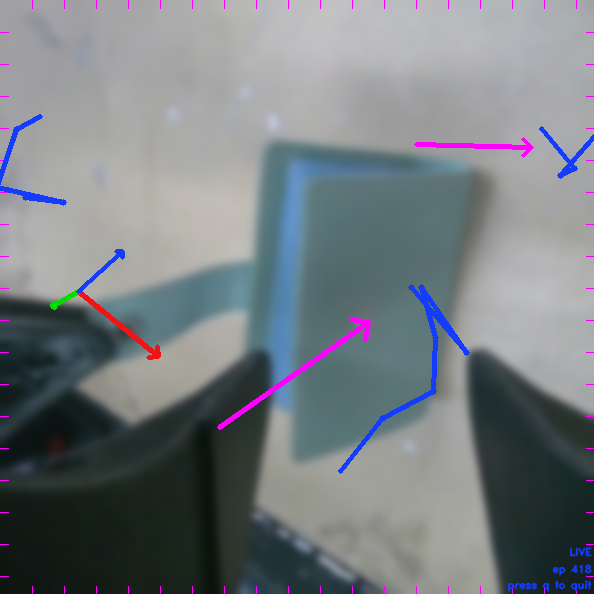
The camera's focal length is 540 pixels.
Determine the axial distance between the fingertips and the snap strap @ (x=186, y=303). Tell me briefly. The snap strap @ (x=186, y=303) is 25 mm ahead.
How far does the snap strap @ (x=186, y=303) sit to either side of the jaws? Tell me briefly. 58 mm to the left, roughly.
